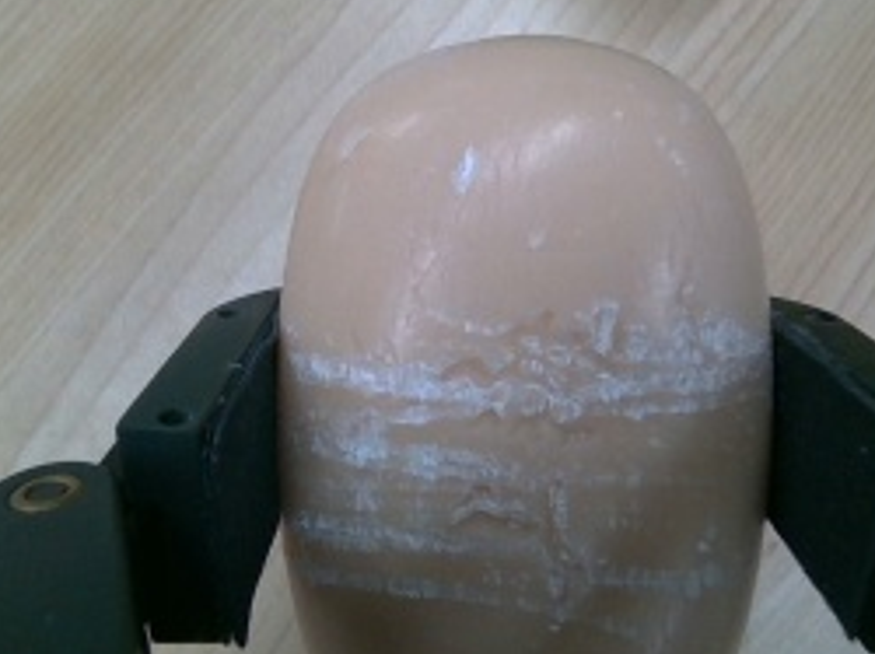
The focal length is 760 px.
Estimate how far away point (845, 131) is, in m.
0.15
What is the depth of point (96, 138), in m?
0.16
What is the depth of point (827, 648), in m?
0.15
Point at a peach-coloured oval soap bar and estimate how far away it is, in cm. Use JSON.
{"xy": [526, 365], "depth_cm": 7.1}
